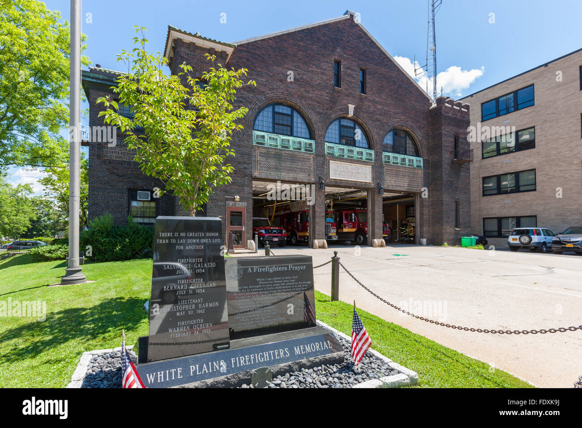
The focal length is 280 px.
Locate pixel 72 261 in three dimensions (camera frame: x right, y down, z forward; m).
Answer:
(-6.66, 1.44, 8.68)

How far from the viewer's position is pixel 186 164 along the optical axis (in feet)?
19.1

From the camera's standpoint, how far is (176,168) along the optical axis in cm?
520

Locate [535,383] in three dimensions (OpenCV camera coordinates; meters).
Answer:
(2.92, 2.02, 3.40)

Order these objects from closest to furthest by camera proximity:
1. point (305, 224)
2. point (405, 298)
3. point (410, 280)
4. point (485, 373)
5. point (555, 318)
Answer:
point (485, 373)
point (555, 318)
point (405, 298)
point (410, 280)
point (305, 224)

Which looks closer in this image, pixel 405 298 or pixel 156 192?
pixel 405 298

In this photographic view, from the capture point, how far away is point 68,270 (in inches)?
338

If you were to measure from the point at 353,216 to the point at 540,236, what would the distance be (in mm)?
13789

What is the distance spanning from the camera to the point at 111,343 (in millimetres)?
4461

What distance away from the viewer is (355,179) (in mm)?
20984

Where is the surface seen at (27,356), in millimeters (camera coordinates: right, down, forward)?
(-3677, 1987, 3977)

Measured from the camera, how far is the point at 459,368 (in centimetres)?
369

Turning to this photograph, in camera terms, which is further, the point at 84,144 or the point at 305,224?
the point at 305,224

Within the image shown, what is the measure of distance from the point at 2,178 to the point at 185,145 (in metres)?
44.4

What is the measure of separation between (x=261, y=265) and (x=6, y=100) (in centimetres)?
2104

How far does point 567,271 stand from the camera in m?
11.5

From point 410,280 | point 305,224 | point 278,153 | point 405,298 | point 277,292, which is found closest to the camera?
point 277,292

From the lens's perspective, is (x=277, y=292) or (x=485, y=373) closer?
(x=485, y=373)

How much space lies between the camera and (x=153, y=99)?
506 cm

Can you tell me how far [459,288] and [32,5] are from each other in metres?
26.7

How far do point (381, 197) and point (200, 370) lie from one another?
67.7 feet

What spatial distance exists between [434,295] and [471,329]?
3.49 meters

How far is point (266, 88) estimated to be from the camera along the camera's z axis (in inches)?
714
